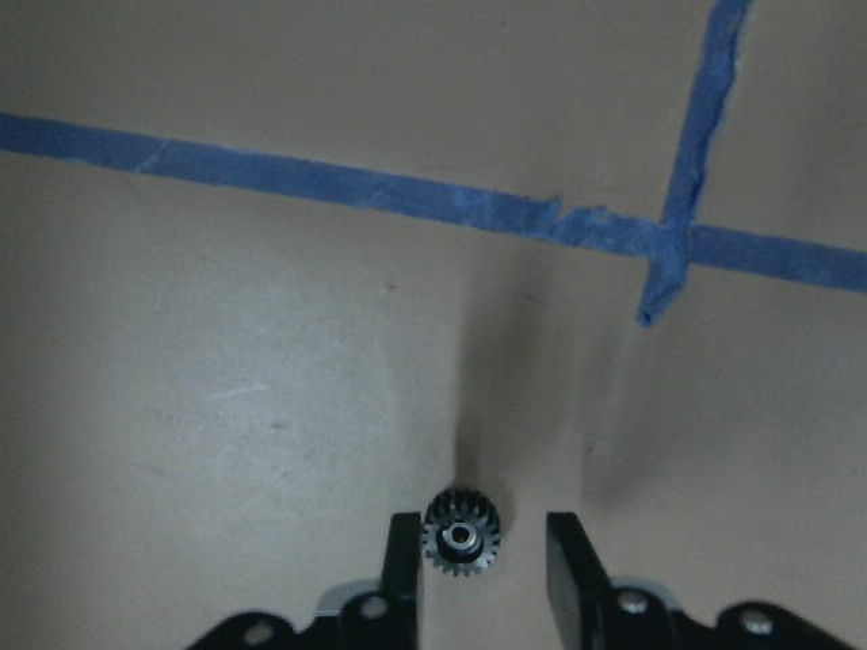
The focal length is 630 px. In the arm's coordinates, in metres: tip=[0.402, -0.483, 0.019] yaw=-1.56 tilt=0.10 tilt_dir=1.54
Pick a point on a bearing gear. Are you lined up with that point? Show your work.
Bearing gear: pixel (462, 522)
Spot straight below the gripper: (483, 531)
Error right in the image ≈ -0.006 m
Error up in the image ≈ 0.003 m
Image right, in the arm's axes = (cos(yaw), sin(yaw)) = (cos(-1.56), sin(-1.56)) = (0.011, -1.000)
Image up, in the arm's axes = (-sin(yaw), cos(yaw)) = (1.000, 0.011)
Move = error right × image right + error up × image up = -0.006 × (0.011, -1.000) + 0.003 × (1.000, 0.011) = (0.003, 0.006) m
Goal = tip + move = (0.402, -0.483) + (0.003, 0.006) = (0.405, -0.477) m
Length of the move = √(0.003² + 0.006²) = 0.007 m
Lined up (within 0.02 m)? 0.007 < 0.02, so yes
